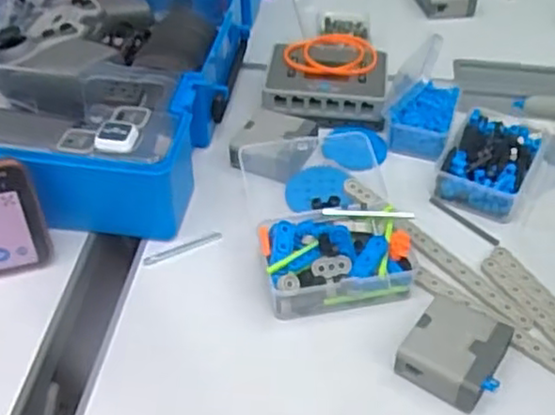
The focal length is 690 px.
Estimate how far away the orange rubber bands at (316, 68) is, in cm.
59.0
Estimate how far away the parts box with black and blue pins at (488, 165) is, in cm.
52.3
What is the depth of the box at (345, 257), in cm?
44.5
